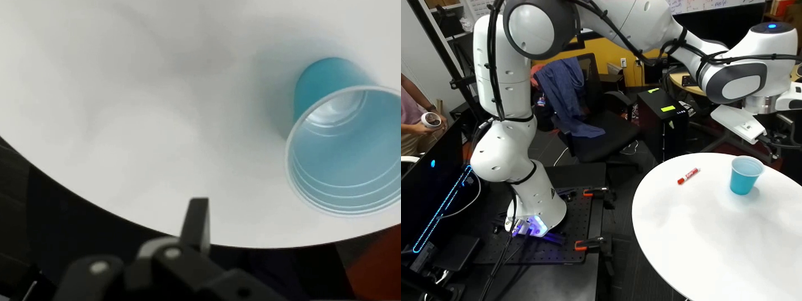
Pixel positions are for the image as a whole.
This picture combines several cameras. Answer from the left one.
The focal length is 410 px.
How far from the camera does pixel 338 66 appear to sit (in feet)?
1.038

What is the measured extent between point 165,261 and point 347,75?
0.731 feet

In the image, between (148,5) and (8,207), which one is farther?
(8,207)

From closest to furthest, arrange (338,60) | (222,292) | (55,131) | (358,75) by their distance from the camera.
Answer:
(222,292), (358,75), (338,60), (55,131)

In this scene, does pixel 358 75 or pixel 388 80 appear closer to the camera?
pixel 358 75

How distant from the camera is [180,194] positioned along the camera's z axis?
16.93 inches

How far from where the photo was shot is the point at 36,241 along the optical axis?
2.710 feet

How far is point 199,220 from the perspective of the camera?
0.137m

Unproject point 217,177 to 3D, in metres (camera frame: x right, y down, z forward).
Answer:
(0.018, 0.028, 0.416)

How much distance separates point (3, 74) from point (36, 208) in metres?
0.456

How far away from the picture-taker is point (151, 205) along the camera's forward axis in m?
0.441

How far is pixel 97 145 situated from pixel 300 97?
0.668 feet

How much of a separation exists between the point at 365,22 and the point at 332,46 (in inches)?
1.24

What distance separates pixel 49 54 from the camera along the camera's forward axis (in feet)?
1.213

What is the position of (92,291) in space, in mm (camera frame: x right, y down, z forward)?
(-26, 34, 100)

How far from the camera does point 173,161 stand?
41.0 cm

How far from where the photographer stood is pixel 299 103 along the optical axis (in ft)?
1.052
